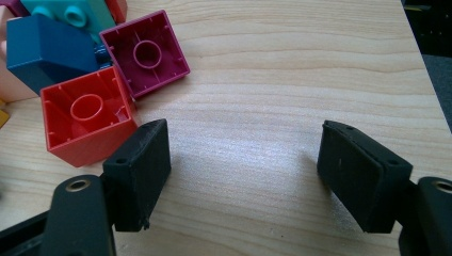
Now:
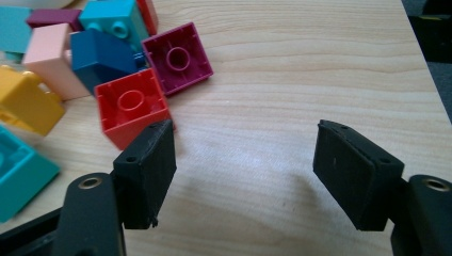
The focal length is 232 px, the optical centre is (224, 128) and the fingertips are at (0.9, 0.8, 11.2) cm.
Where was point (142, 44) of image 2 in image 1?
[101, 36]
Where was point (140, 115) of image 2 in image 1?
[97, 127]
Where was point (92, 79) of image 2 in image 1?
[39, 78]
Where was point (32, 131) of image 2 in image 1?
out of view
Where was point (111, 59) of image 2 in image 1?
[62, 54]
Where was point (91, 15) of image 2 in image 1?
out of view
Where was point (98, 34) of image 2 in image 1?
[46, 22]
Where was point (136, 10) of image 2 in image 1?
out of view
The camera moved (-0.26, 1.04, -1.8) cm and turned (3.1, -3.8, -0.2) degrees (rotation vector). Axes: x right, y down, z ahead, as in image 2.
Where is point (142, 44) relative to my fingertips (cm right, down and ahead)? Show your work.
Match in image 1: (101, 36)
Lens distortion: small
Corrected for the turn = (101, 36) rotated by (-3.1, 3.8, 0.2) degrees = (122, 52)
Shift in x = 122 − 142 = -20 px
Pixels from centre = 122 − 224 = -102 px
Depth = (focal length × move right − pixels from centre × move ahead) ÷ shift = (232 × (-0.26) − (-102) × (-1.8)) ÷ (-20) = (-60.32 − 183.6) ÷ (-20) = -243.92 ÷ (-20) = 12.2 cm
Right of the camera = (x − centre x) × depth ÷ focal length = (142 − 224) × 12.2 ÷ 232 = -4.3 cm
Down from the camera = (y − centre y) × depth ÷ focal length = (44 − 128) × 12.2 ÷ 232 = -4.4 cm
Offset = (right, down, depth) − fingertips = (-4.3, -4.4, 12.2) − (0.9, 0.8, 11.2) = (-5.2, -5.2, 1.0) cm
Is that point where the fingertips would close? no
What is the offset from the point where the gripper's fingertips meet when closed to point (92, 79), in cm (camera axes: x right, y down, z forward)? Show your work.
Match in image 1: (39, 78)
Lens distortion: small
Corrected for the turn = (39, 78) rotated by (-3.1, 3.8, 0.2) degrees = (65, 92)
Shift in x = 65 − 92 = -27 px
Pixels from centre = 65 − 224 = -159 px
Depth = (focal length × move right − pixels from centre × move ahead) ÷ shift = (232 × (-0.26) − (-159) × (-1.8)) ÷ (-27) = (-60.32 − 286.2) ÷ (-27) = -346.52 ÷ (-27) = 12.8 cm
Right of the camera = (x − centre x) × depth ÷ focal length = (92 − 224) × 12.8 ÷ 232 = -7.3 cm
Down from the camera = (y − centre y) × depth ÷ focal length = (79 − 128) × 12.8 ÷ 232 = -2.7 cm
Offset = (right, down, depth) − fingertips = (-7.3, -2.7, 12.8) − (0.9, 0.8, 11.2) = (-8.2, -3.5, 1.6) cm
Is that point where the fingertips would close? no
